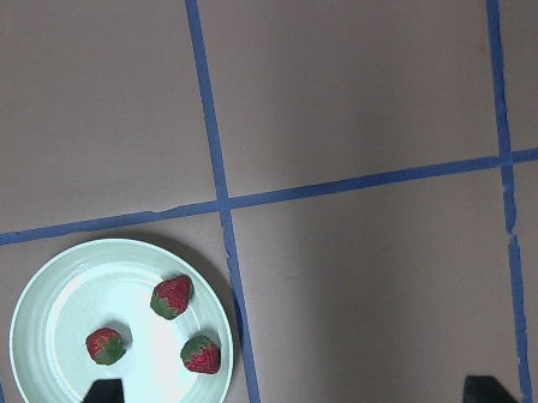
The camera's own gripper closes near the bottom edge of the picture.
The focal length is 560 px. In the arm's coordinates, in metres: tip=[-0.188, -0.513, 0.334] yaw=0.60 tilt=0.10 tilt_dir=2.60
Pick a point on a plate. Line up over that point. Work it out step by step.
Plate: at (96, 283)
Where the gripper would land: (291, 258)
Gap right in the picture ~ -0.171 m
Gap up in the picture ~ -0.020 m
Picture right, in the arm's axes = (cos(yaw), sin(yaw)) = (cos(0.60), sin(0.60)) = (0.825, 0.565)
Picture up, in the arm's axes = (-sin(yaw), cos(yaw)) = (-0.565, 0.825)
Move = gap right * picture right + gap up * picture up = -0.171 * (0.825, 0.565) + (-0.020) * (-0.565, 0.825) = (-0.130, -0.113) m
Target = tip + move = (-0.188, -0.513) + (-0.130, -0.113) = (-0.318, -0.626) m
Distance to move = sqrt((-0.130)**2 + (-0.113)**2) = 0.172 m
Lined up before moving (within 0.02 m)? 0.172 >= 0.02, so no
